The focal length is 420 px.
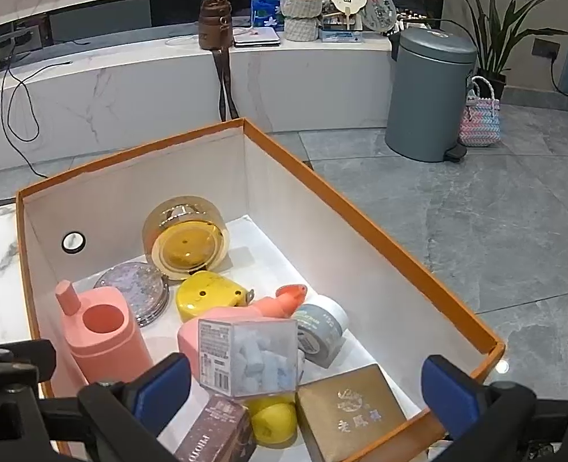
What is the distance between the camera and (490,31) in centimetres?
136.4

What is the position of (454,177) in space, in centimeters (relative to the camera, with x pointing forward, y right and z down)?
(126.9, 52.9, -17.3)

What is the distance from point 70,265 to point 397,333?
291mm

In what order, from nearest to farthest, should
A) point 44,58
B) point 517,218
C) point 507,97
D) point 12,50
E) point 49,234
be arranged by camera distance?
1. point 49,234
2. point 517,218
3. point 12,50
4. point 44,58
5. point 507,97

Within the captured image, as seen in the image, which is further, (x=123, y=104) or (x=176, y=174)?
(x=123, y=104)

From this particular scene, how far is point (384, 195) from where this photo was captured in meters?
1.189

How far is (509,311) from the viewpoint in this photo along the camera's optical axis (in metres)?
0.870

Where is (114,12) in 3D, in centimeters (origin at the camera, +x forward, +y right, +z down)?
(134.4, -62.3, -80.3)

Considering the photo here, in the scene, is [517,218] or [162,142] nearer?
[162,142]

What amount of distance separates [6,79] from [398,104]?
52.01 inches

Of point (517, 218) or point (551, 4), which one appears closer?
point (517, 218)

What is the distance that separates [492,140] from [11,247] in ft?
4.894

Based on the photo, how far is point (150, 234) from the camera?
35.2 centimetres

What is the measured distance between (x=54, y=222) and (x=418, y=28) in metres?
1.246

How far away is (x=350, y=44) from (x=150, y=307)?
123.4cm

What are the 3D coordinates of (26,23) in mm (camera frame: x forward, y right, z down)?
(1244, -953, -776)

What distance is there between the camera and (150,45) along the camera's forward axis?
134.5cm

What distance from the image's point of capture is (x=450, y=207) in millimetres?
1154

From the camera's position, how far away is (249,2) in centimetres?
138.9

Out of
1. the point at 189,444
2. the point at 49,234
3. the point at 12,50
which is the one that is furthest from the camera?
the point at 12,50

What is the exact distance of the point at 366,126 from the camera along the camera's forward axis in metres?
1.477

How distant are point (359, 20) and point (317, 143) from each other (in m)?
0.473

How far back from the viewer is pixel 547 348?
785mm
